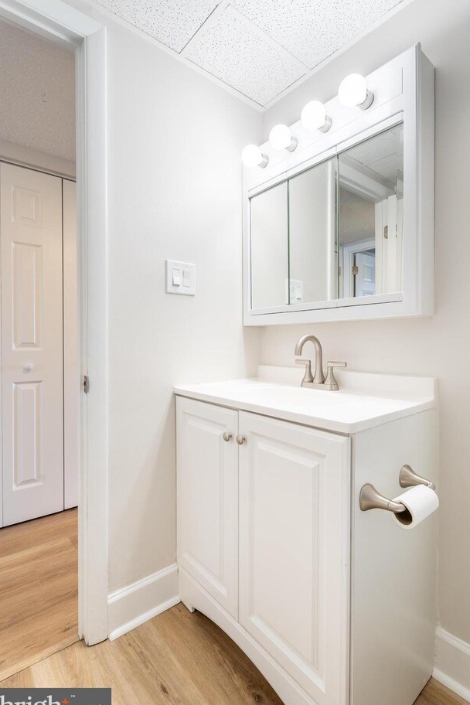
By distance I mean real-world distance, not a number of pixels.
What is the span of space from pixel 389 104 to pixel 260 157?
22.3 inches

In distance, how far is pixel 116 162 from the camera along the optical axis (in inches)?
49.6

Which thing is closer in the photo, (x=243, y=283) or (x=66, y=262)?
(x=243, y=283)

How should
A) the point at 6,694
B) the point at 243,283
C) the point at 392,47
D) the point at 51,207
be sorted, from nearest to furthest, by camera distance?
1. the point at 6,694
2. the point at 392,47
3. the point at 243,283
4. the point at 51,207

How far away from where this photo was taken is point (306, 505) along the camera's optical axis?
0.88 m

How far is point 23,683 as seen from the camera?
3.45 feet

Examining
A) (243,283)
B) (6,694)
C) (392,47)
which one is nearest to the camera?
(6,694)

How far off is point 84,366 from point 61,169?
1.61 metres

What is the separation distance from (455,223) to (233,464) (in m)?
0.99

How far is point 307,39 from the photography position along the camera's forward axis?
4.30ft

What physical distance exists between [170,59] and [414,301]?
1290 mm

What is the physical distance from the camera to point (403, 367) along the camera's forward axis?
3.94 ft

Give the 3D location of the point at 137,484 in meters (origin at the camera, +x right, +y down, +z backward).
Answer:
(-0.35, 0.48, -1.32)

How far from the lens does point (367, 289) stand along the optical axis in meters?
1.22

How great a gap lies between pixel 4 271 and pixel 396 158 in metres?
2.00

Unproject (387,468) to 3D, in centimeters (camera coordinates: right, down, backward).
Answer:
(38, 29, -90)

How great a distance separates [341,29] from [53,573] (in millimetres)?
2460

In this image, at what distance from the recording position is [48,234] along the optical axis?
2.18m

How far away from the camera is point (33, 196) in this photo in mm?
2119

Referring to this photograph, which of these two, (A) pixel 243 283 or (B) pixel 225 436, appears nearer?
(B) pixel 225 436

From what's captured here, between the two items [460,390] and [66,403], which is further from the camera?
[66,403]

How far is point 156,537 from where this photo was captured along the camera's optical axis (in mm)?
1367

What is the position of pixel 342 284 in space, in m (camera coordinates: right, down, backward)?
(0.39, -0.24, -1.30)
